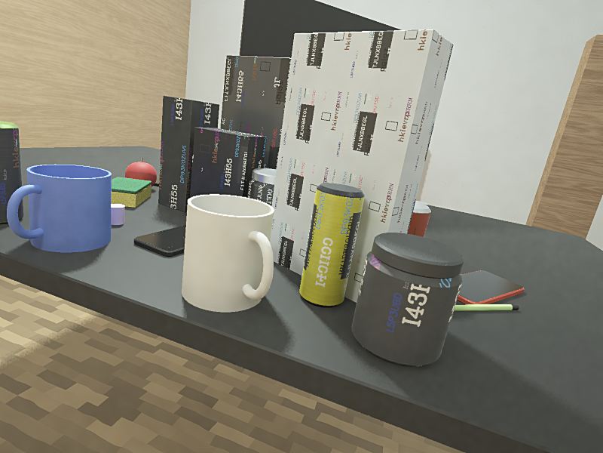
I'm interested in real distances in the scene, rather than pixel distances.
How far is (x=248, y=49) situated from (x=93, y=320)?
1444 mm

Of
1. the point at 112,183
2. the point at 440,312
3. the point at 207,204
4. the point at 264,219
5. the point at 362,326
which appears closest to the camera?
the point at 440,312

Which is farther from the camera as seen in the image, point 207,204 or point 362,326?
point 207,204

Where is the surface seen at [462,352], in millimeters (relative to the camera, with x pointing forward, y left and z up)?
(370, -162, -126)

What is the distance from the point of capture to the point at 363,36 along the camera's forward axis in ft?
1.29

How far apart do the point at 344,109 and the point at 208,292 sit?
0.25 m

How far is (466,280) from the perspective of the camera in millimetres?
546

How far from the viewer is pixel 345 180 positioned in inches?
16.87

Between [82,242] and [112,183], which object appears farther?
[112,183]

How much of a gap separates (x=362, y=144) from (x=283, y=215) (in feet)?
0.49

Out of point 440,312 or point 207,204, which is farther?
point 207,204

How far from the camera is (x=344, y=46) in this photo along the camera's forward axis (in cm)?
41.0

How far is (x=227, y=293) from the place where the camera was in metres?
0.37

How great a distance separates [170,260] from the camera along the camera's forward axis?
47.6cm

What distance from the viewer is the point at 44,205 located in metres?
0.43

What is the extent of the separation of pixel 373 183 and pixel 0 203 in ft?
1.61

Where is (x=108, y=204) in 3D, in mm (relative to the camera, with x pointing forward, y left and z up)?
(480, 252, 28)

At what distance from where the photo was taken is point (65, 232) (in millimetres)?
444

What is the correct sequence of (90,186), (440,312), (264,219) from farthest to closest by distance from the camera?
(90,186) > (264,219) > (440,312)

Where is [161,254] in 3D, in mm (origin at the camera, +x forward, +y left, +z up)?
(486, 184, -37)

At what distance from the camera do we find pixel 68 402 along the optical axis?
121.9 cm

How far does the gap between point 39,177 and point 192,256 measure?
0.716 feet

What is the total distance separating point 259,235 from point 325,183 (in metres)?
0.10
